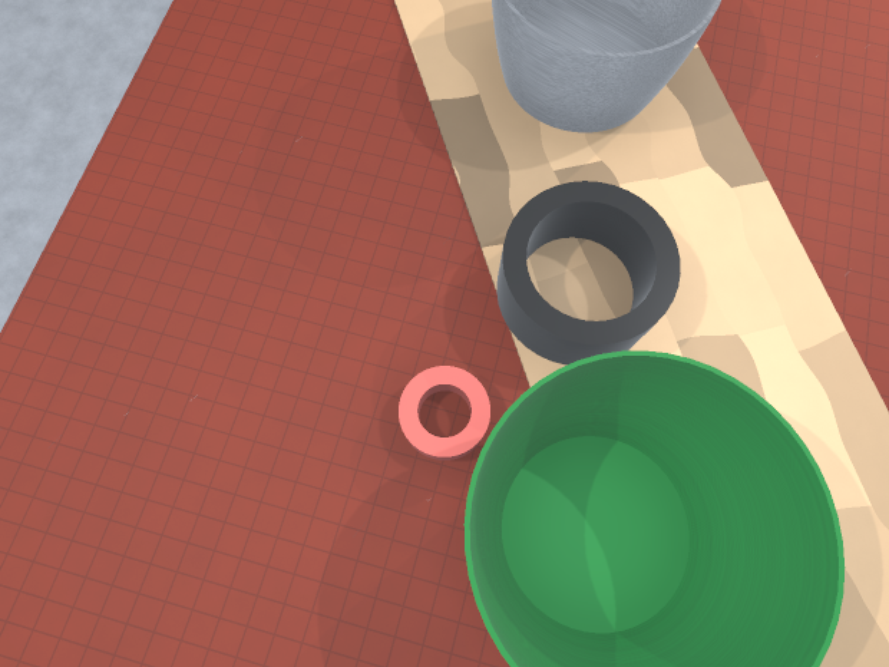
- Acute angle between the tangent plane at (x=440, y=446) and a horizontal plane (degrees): 0°
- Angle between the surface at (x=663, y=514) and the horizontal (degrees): 0°
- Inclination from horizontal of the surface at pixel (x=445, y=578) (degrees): 0°
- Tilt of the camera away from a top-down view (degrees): 18°
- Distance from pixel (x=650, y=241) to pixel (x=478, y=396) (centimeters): 13.7 cm
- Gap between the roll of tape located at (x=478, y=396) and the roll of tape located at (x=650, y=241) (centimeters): 4.0 cm
